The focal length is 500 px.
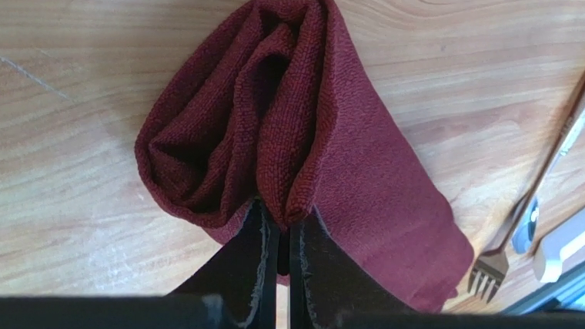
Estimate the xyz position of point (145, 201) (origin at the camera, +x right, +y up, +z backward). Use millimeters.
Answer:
(-50, -12, -170)

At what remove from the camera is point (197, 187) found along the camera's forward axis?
14.8cm

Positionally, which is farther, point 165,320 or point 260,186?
point 260,186

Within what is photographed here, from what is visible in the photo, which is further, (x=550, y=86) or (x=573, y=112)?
(x=573, y=112)

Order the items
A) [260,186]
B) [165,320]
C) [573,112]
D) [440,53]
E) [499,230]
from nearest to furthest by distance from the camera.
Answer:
1. [165,320]
2. [260,186]
3. [440,53]
4. [573,112]
5. [499,230]

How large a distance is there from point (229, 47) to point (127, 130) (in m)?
0.040

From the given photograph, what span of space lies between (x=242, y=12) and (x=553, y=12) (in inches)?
7.41

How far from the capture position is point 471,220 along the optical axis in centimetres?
34.8

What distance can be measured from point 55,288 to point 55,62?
8.3 centimetres

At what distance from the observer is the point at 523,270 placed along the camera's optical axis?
0.499 meters

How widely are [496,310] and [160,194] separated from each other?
0.461m

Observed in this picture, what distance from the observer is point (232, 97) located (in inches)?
5.66

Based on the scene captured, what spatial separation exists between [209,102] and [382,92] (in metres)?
0.094

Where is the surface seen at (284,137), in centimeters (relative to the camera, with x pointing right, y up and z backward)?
(-0.2, 0.7, -13.1)

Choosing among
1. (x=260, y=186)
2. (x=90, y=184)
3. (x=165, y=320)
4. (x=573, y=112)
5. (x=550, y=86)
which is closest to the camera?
(x=165, y=320)

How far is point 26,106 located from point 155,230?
0.068m

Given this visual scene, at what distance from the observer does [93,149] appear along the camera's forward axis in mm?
148

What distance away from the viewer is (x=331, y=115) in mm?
135

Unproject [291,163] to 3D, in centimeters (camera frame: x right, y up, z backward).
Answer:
(0.0, 0.0, -13.1)

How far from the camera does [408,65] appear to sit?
211 millimetres

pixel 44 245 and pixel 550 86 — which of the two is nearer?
pixel 44 245

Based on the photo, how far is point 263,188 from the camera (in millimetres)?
129

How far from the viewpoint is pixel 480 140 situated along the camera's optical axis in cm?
28.9
